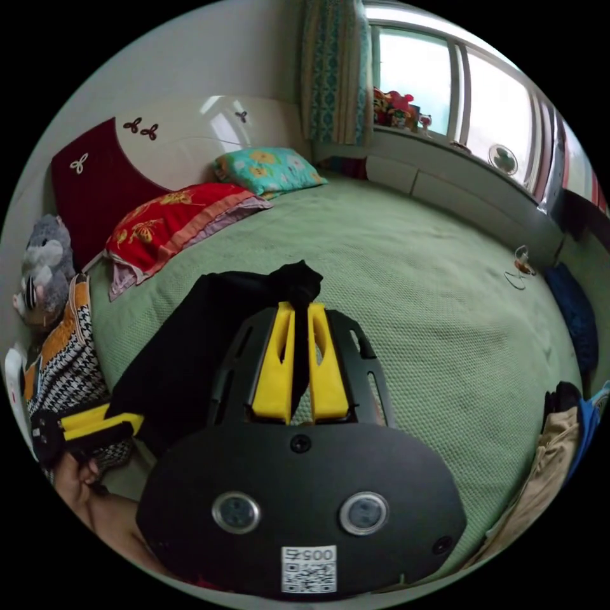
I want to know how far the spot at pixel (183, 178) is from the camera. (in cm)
60.8 cm
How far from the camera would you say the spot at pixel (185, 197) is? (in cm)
48.8 cm
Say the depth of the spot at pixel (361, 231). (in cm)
54.2 cm
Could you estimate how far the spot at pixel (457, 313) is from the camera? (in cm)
32.4 cm
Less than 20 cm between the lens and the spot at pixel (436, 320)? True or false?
false
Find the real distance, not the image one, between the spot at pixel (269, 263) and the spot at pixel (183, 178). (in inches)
30.5 in
